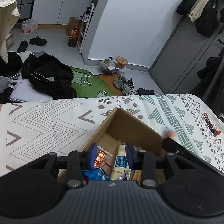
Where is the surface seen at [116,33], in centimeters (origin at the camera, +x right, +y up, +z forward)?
(4.1, 78.8, 112.1)

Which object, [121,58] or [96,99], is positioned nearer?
[96,99]

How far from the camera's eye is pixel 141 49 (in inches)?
54.71

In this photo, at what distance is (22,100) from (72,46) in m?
1.136

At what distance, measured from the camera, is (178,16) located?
3.470 ft

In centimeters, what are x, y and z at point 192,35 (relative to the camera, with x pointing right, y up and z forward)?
(91.6, 88.1, 104.5)

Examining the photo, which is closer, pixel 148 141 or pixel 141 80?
pixel 148 141

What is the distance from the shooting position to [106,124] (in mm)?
264

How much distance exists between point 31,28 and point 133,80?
1.729 metres

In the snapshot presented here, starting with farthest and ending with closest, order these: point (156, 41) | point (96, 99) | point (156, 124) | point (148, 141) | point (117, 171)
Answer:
1. point (156, 41)
2. point (156, 124)
3. point (96, 99)
4. point (148, 141)
5. point (117, 171)

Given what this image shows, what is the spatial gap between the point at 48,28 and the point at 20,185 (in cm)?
243.2

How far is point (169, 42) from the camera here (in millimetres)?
1359

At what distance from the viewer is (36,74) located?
0.684 meters

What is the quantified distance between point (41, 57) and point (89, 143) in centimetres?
82.6

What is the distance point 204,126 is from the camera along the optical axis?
1.728 ft

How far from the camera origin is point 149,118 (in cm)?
41.6

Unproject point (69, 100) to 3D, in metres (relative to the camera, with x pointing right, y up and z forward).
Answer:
(-0.118, 0.032, 0.341)

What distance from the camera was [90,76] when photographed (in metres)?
1.198

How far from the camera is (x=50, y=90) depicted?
73.1cm

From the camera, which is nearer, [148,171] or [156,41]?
[148,171]

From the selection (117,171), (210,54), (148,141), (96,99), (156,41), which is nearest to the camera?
(117,171)

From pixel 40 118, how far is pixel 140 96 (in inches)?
13.82

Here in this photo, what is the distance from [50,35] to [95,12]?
92.2 centimetres
